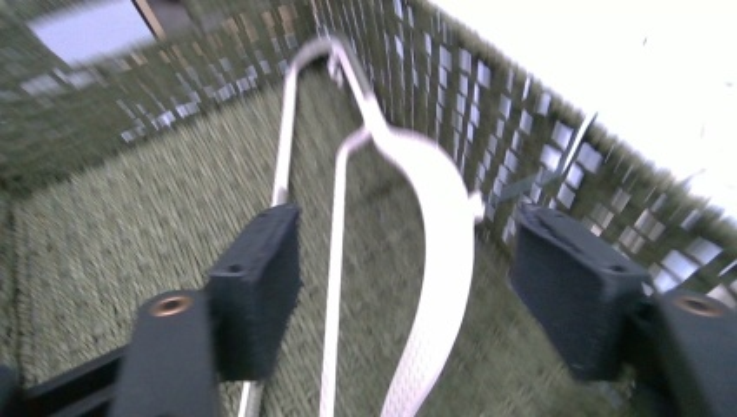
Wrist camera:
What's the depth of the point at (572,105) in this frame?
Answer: It's roughly 0.119m from the lens.
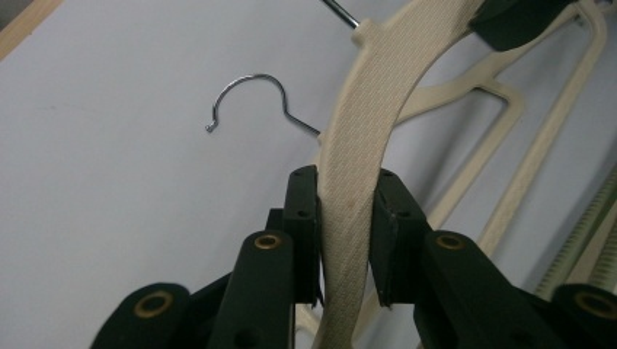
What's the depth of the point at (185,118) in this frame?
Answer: It's roughly 0.202m from the lens.
